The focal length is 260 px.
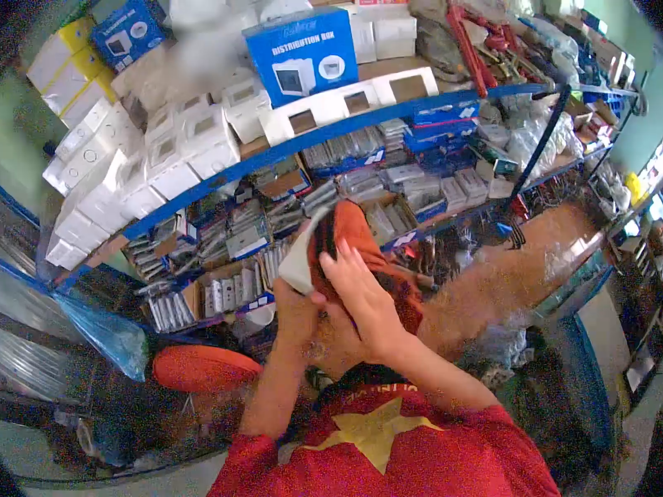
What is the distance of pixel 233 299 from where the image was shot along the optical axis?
829 mm

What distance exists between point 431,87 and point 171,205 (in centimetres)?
48.9

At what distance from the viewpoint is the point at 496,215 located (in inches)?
50.54

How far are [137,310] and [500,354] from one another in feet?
4.622

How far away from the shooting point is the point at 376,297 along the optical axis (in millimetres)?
267

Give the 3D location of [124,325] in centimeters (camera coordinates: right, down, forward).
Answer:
(-65.3, 24.5, 58.0)

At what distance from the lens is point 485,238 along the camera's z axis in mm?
1272

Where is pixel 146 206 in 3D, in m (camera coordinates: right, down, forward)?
(-0.306, -0.070, 0.336)

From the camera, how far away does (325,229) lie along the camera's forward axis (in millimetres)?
240

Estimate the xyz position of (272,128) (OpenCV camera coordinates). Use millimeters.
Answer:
(-90, -182, 349)

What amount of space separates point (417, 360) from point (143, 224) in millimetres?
500

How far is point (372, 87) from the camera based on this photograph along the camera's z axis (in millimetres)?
347

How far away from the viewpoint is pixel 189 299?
30.54 inches

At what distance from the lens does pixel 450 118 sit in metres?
0.797

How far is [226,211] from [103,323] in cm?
60.9

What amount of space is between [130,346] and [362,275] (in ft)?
2.513

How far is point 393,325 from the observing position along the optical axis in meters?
0.272
